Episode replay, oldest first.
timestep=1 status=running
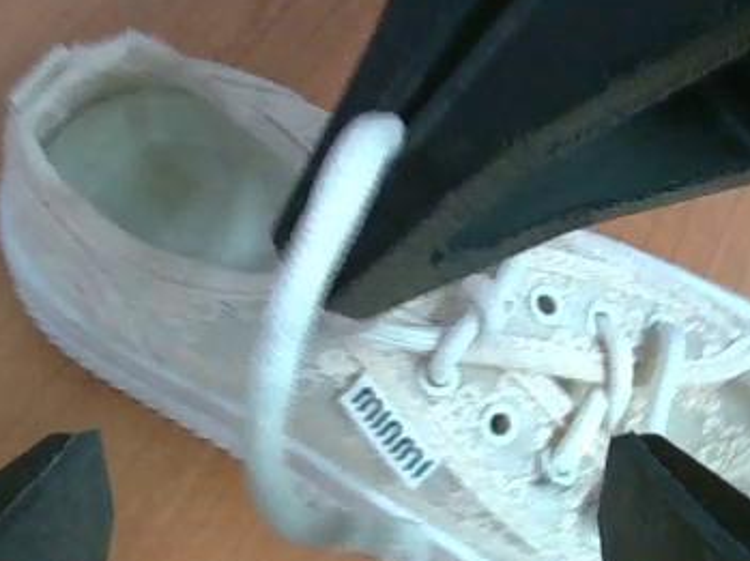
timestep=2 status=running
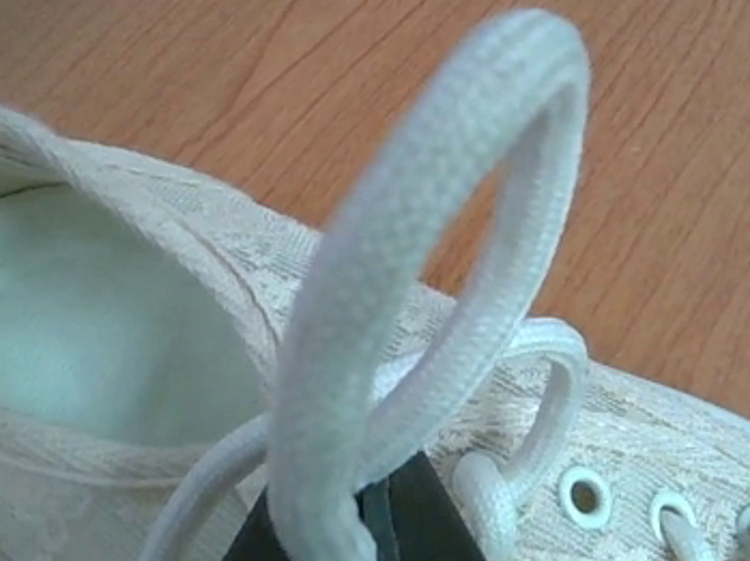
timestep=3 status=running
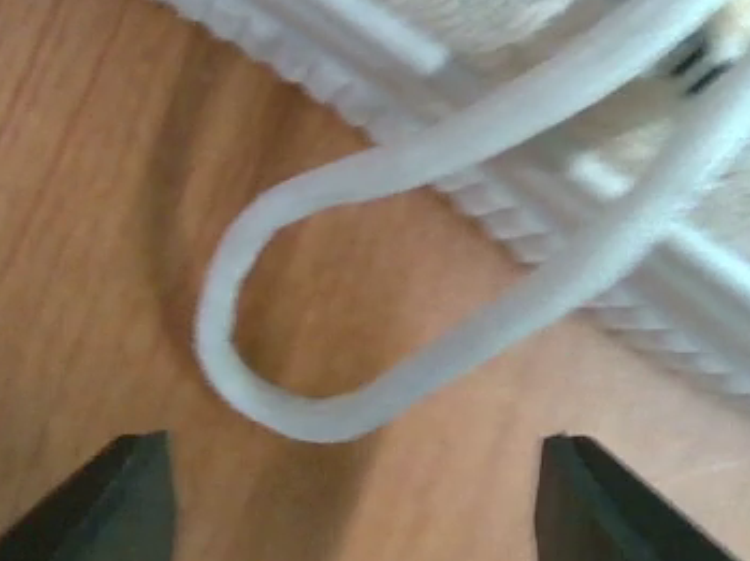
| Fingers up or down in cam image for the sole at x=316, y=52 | Up. |
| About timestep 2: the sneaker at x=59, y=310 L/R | Left. |
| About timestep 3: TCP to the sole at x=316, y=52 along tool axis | 2.7 cm. |
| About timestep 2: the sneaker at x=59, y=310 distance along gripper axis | 4.4 cm. |
